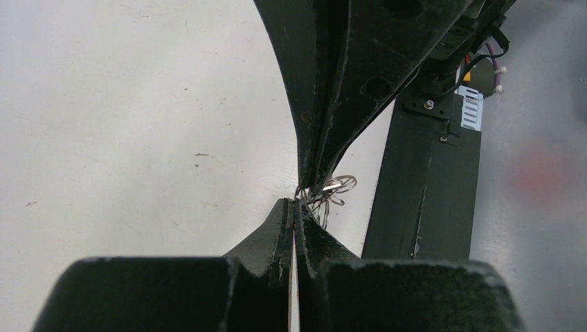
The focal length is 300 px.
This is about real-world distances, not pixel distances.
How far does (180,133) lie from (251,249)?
0.367m

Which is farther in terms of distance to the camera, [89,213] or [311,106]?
[89,213]

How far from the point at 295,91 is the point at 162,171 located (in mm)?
337

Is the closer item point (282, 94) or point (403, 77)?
point (403, 77)

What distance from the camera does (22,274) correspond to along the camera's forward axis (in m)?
0.344

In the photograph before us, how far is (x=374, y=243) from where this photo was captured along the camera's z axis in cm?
37.0

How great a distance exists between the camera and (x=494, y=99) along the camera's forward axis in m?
0.449

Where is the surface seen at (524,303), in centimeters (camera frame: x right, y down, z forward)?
(27.0, 16.0, 35.3)

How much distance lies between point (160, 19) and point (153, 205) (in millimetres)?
307

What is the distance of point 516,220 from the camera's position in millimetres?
386

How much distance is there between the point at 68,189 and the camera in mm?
380

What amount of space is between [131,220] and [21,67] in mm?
304

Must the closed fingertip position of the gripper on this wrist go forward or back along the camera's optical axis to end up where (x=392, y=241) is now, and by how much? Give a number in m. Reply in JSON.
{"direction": "forward", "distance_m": 0.223}

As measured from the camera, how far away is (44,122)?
41.1 cm

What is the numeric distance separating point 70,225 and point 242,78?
295 millimetres

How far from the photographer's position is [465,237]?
1.236 ft

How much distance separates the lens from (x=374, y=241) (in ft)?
1.217

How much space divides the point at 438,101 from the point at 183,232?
0.394 meters

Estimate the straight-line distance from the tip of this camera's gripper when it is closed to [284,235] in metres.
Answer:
0.054

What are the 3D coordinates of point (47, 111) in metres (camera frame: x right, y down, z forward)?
(-0.352, -0.080, 0.417)

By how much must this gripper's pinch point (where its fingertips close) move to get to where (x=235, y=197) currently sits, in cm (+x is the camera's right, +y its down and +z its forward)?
(-7.8, 1.9, 23.5)

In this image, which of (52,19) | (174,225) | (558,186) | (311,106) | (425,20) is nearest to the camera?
(425,20)

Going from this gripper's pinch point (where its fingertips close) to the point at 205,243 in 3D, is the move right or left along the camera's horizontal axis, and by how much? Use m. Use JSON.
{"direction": "left", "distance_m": 0.110}

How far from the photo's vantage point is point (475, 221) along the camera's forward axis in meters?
0.384

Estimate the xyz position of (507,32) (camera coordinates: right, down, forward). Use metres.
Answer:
(0.349, -0.226, 0.495)

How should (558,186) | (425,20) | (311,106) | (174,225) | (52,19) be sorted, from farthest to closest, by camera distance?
1. (52,19)
2. (558,186)
3. (174,225)
4. (311,106)
5. (425,20)

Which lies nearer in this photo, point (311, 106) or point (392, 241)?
point (311, 106)
